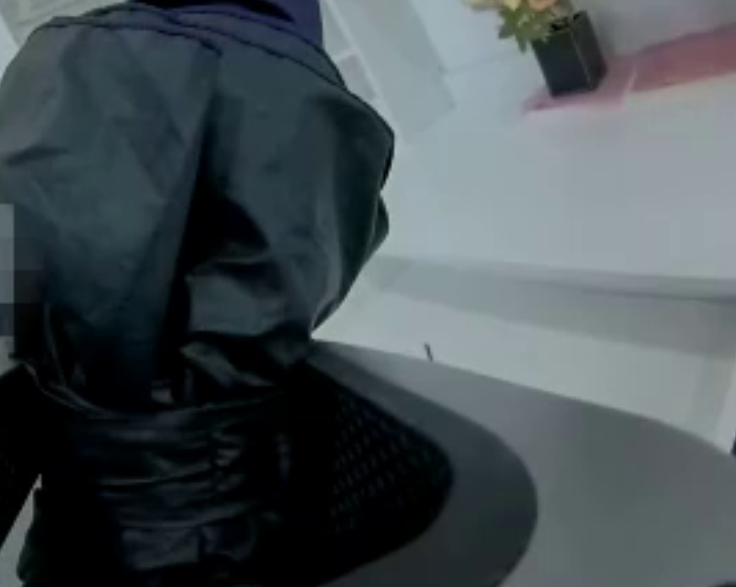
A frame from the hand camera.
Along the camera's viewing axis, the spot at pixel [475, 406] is 3.5 in out.
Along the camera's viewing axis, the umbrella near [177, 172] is 3.0 in out.
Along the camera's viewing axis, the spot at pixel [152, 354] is 3.4 in out.
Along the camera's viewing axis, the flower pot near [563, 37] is 25.9 in out.
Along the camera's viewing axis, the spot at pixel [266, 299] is 3.7 in out.
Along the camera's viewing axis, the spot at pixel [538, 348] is 22.7 in out.
